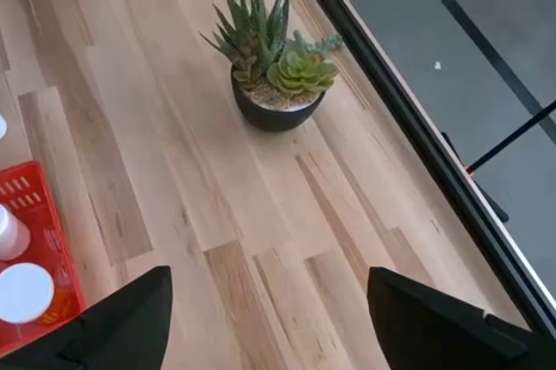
Prompt: After flipping this image so top swaps with bottom, is the white cap at (22, 292) on the right or left?
Response: Left.

Prompt: Using clock directions with 12 straight ahead, is the white cap at (22, 292) nearer 3 o'clock or 9 o'clock for someone in front of the camera facing it?
Response: 3 o'clock.

